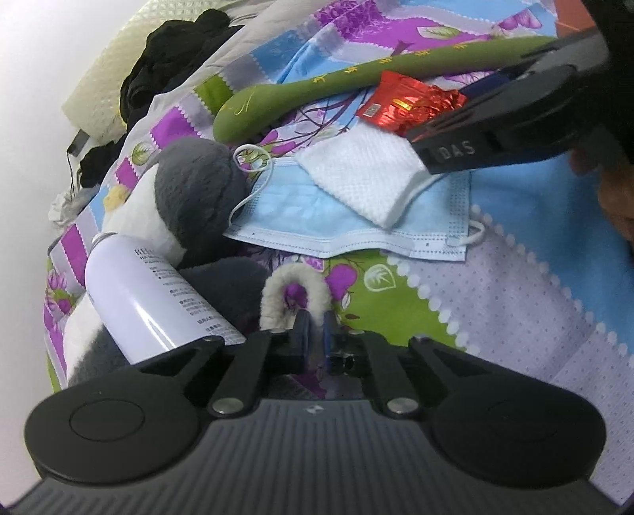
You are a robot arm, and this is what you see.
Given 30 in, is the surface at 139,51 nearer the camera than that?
No

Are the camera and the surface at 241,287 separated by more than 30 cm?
No

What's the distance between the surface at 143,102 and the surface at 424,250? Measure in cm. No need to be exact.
Approximately 85 cm

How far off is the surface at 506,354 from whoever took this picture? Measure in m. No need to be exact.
Approximately 0.12 m

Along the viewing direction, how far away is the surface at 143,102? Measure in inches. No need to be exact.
Approximately 26 in

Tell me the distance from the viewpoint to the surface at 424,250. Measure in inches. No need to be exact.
Approximately 7 in

